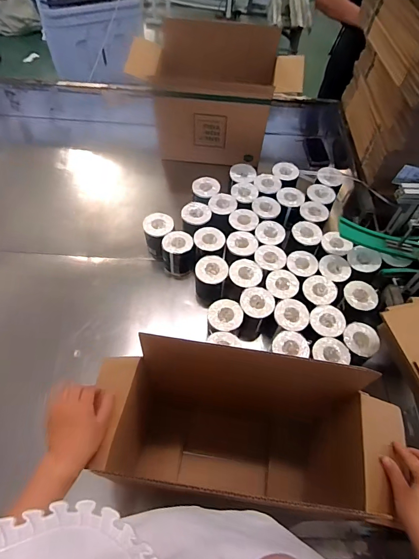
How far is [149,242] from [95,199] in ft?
0.909

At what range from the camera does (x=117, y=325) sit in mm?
1064

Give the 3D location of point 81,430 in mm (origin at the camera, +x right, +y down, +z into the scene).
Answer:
(-193, 228, 542)

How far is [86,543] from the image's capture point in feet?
0.883

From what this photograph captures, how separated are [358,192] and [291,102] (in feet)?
1.716

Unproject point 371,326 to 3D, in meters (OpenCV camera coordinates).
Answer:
(0.437, 0.126, 0.967)

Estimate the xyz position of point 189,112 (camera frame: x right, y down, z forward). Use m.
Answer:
(-0.067, -0.561, 1.202)

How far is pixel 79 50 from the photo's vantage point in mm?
2335

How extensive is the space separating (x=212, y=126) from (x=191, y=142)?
0.105 m

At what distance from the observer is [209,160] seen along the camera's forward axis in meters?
1.366

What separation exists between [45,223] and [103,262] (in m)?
0.328

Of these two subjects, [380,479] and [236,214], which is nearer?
[380,479]

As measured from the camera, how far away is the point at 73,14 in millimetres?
2235

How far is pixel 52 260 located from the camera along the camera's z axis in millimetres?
1093

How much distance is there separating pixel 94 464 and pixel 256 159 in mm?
1141

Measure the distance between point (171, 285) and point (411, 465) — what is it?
0.762 m

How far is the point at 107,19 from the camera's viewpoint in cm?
220.4

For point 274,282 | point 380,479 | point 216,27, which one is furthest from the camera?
point 216,27

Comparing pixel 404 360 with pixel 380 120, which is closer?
pixel 404 360

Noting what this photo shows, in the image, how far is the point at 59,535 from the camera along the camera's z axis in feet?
0.875

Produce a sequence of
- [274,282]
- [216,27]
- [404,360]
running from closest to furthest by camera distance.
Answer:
[404,360] < [274,282] < [216,27]

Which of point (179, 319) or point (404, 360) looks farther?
point (179, 319)

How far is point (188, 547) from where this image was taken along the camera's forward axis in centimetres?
30.7
